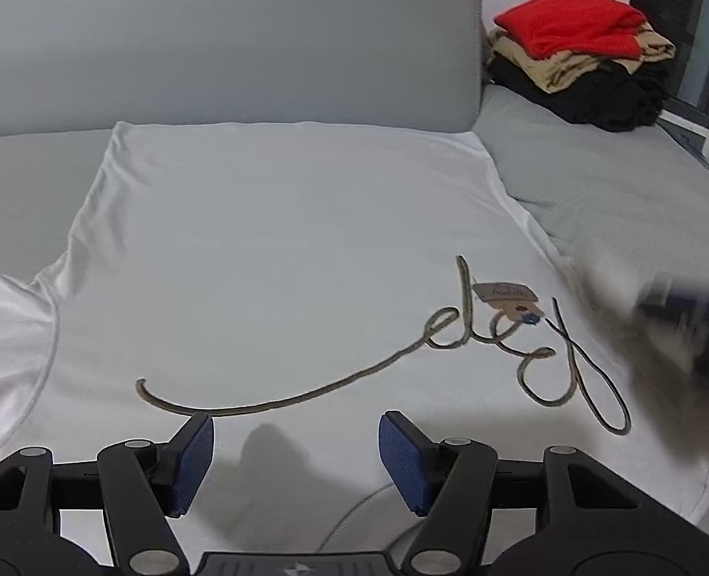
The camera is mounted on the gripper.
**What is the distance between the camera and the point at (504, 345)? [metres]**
Roughly 0.272 metres.

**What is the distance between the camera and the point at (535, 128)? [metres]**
Roughly 0.558 metres.

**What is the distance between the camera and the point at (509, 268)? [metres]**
Roughly 0.344 metres.

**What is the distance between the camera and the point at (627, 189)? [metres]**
Roughly 0.425 metres.

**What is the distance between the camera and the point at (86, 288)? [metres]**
Roughly 0.254 metres.

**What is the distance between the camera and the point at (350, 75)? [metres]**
Roughly 0.558 metres.

